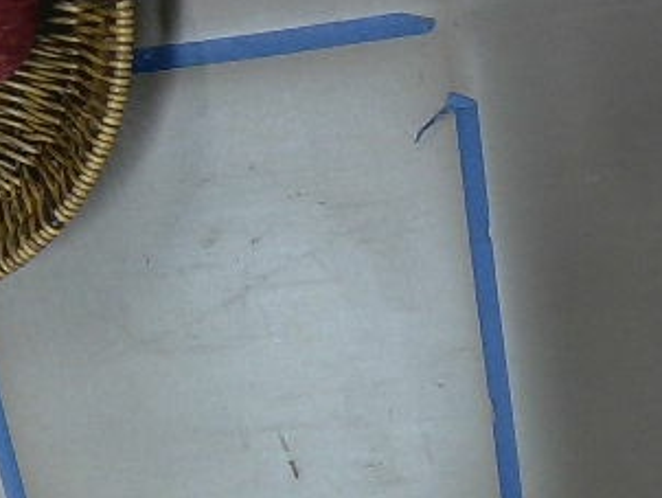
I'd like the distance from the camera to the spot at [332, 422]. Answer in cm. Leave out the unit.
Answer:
47.7
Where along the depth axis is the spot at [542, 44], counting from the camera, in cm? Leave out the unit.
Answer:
42.2
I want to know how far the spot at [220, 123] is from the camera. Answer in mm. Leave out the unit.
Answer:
451
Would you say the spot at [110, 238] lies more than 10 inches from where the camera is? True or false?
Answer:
True.
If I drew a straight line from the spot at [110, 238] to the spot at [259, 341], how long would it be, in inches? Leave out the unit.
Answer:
3.1
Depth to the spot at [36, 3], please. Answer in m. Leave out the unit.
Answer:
0.430
